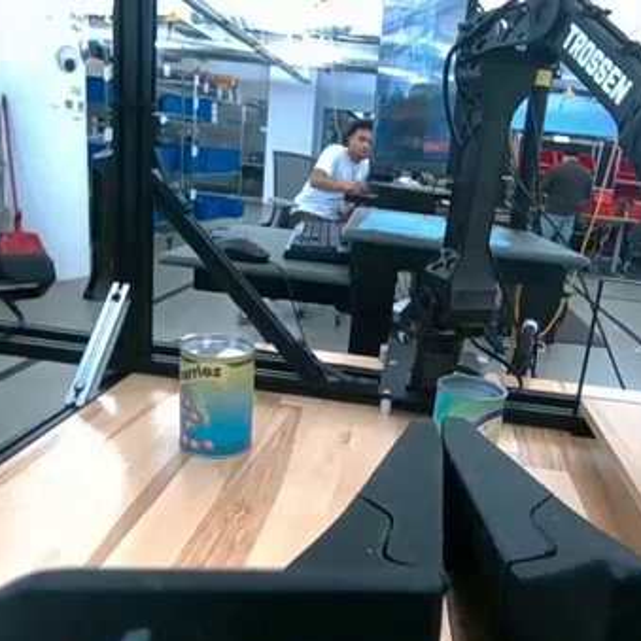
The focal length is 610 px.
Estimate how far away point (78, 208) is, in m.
3.87
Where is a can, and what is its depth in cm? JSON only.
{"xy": [214, 352], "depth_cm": 55.0}
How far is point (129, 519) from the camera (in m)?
0.46
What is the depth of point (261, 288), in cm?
119.7
